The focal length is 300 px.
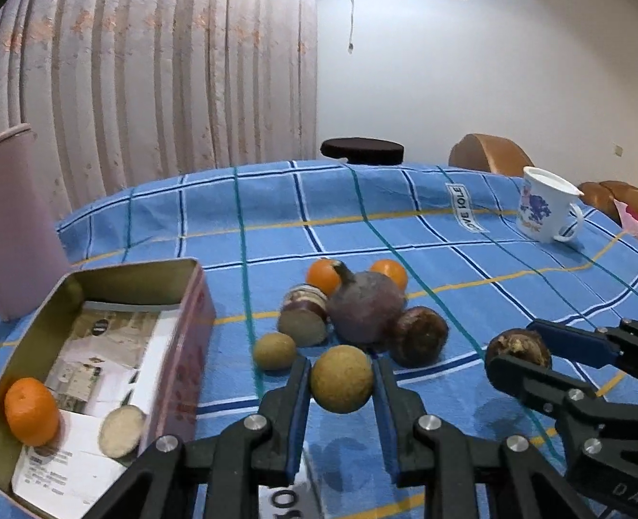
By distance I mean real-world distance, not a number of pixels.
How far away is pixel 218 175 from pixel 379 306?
303mm

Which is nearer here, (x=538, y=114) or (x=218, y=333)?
(x=218, y=333)

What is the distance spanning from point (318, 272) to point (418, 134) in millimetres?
2550

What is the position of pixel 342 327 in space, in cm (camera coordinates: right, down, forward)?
(1.5, 4.3, 18.4)

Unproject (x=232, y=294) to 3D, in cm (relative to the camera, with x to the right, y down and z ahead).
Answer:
(-7.6, 2.9, 24.9)

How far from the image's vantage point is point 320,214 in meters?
0.375

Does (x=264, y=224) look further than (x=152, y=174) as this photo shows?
No

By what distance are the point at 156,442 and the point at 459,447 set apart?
84 millimetres

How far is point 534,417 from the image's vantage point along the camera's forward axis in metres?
0.129

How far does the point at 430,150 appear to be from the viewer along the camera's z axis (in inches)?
94.14

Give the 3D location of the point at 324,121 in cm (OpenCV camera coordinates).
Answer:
(3.1, -123.8, 244.3)

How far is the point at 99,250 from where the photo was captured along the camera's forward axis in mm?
322

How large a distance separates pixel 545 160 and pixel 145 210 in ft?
10.165

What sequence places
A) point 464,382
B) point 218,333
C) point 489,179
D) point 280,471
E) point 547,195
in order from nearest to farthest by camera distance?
point 280,471
point 464,382
point 218,333
point 547,195
point 489,179

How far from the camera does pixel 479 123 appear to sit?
2.146 meters

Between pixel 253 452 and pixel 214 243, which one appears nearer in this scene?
pixel 253 452

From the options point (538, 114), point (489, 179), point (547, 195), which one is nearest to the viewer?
point (547, 195)

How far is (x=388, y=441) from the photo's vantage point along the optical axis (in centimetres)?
7.1

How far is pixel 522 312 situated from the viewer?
0.217m

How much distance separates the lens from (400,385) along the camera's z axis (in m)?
0.166

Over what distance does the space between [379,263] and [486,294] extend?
0.363 feet

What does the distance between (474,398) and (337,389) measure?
113mm

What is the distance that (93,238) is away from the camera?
330 millimetres
